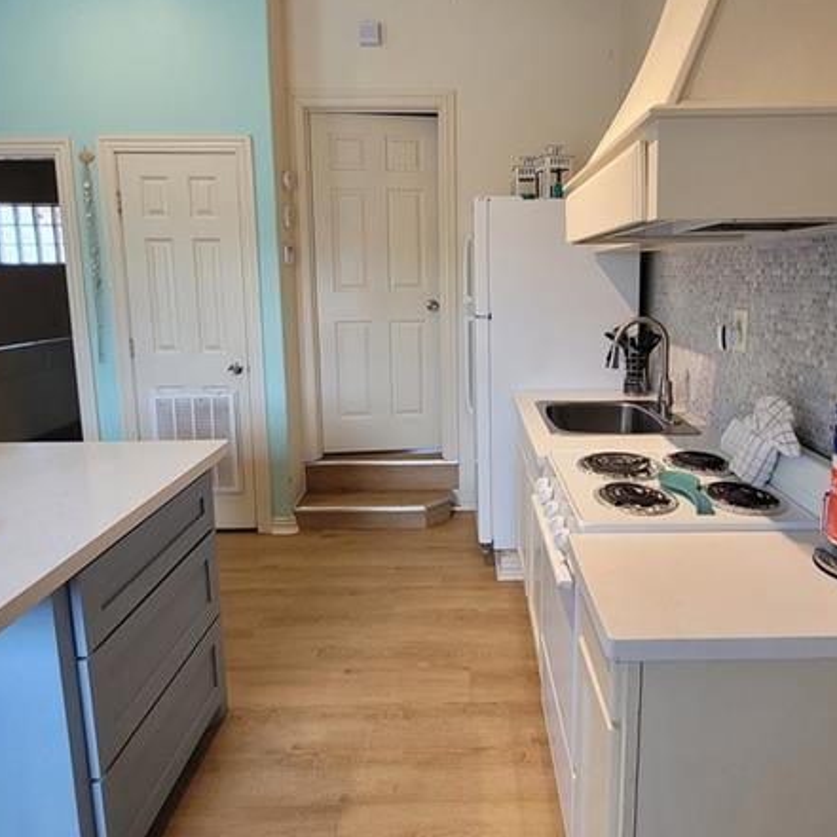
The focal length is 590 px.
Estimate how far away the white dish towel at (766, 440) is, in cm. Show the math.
Edge pixels: (730, 468), (795, 416)
Real span ~ 20.2 cm
Apparent span = sqrt((795 - 730)**2 + (468 - 416)**2) = 83 px
Depth = focal length * real span / apparent span = 590 * 20.2 / 83 = 143.6 cm
